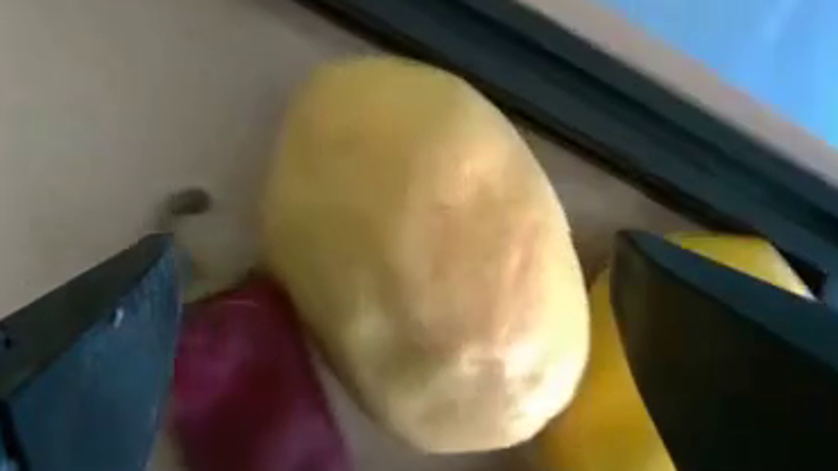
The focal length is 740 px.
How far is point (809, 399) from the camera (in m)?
0.068
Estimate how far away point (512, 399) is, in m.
0.128
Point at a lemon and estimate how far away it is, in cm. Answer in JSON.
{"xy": [429, 252], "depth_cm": 12.6}
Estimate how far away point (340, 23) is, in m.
0.173
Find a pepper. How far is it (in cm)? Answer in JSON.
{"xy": [263, 410], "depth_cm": 13.9}
